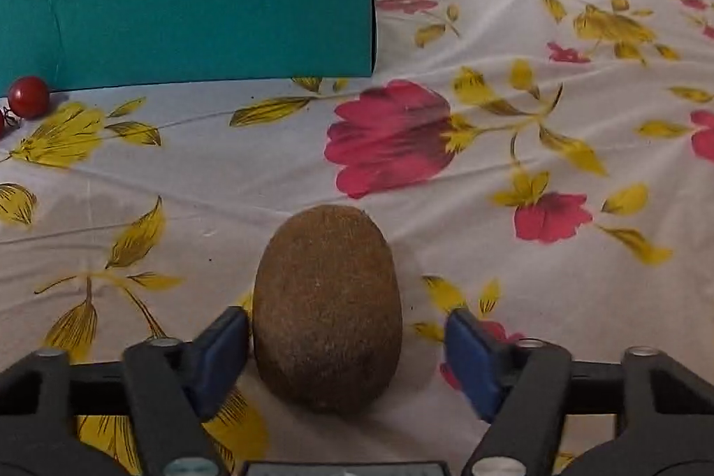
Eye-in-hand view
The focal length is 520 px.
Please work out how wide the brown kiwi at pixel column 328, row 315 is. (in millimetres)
about 44 mm
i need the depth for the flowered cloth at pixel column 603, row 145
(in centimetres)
about 24 cm
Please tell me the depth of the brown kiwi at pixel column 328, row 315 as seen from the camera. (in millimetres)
about 140 mm
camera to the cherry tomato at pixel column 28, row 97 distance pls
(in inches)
about 10 in
